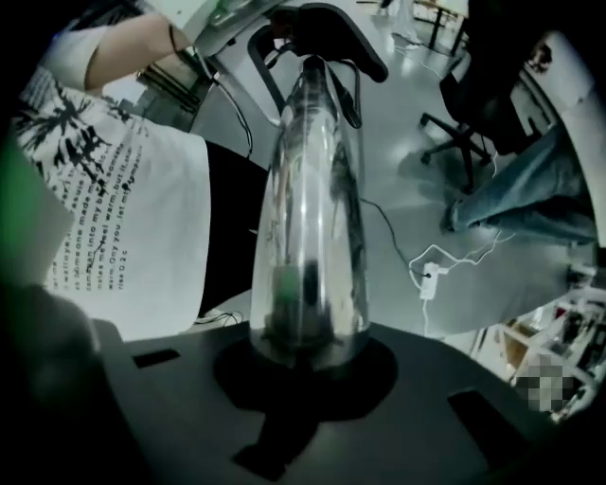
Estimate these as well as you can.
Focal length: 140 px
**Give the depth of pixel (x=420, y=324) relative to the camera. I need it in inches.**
Estimated at 29.2 in.

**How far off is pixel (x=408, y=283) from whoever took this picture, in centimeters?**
The camera is 79.8 cm from pixel (x=408, y=283).

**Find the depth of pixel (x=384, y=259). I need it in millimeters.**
Estimated at 866 mm.

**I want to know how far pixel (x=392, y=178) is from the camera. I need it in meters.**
Estimated at 0.879 m.

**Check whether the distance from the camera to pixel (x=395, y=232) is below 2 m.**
Yes

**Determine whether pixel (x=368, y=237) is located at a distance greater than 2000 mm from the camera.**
No

